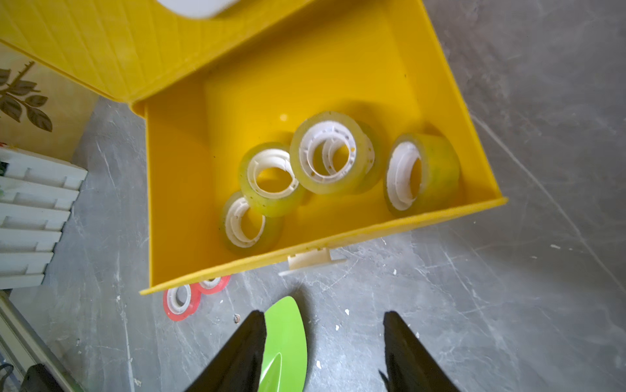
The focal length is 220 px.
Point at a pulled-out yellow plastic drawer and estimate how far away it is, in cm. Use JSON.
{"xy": [350, 57], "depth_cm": 17.7}
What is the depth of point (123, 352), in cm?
29.0
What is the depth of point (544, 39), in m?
0.21
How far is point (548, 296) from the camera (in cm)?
17.5
